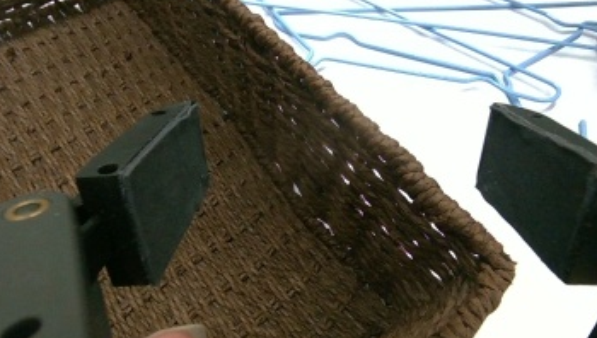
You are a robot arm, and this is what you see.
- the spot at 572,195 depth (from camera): 7.2 cm
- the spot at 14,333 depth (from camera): 5.0 cm
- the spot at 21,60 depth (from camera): 30.1 cm
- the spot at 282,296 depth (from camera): 21.9 cm
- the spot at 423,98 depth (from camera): 31.1 cm
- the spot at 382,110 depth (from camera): 30.2 cm
